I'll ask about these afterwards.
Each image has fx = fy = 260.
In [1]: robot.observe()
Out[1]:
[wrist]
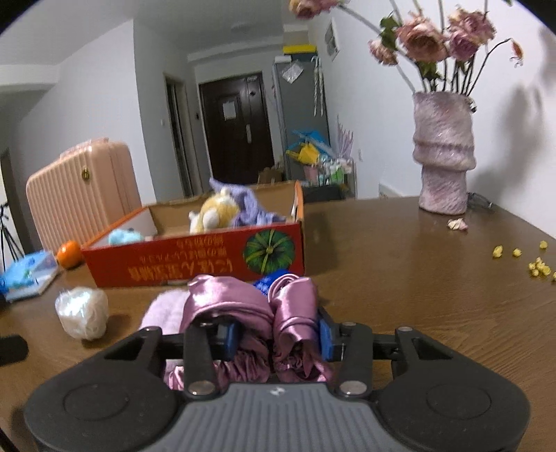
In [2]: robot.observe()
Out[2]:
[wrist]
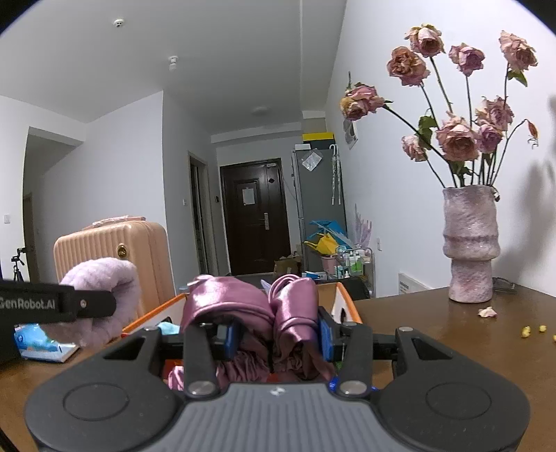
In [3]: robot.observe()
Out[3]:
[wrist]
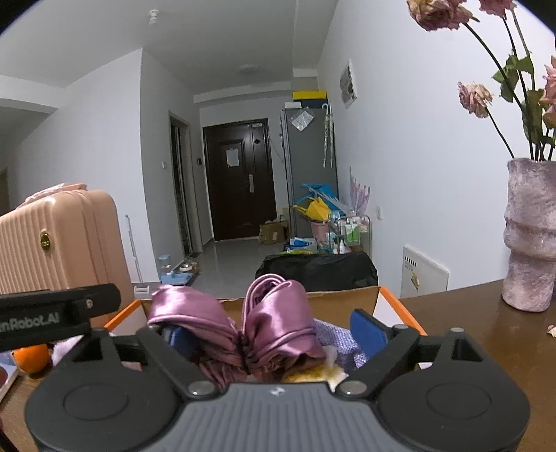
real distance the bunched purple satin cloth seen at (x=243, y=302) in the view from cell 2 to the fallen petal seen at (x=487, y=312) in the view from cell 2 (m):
0.46
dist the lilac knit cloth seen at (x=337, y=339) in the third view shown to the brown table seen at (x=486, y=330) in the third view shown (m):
0.29
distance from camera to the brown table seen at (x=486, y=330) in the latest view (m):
0.26
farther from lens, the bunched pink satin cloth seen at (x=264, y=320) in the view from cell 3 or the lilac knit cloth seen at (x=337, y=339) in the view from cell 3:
lilac knit cloth
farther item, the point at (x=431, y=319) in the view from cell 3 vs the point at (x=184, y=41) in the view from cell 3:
point at (x=184, y=41) in the view from cell 3
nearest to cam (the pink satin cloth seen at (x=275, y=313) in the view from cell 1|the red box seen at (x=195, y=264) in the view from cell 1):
pink satin cloth
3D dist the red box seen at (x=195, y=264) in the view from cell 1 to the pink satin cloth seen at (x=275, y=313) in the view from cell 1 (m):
0.20
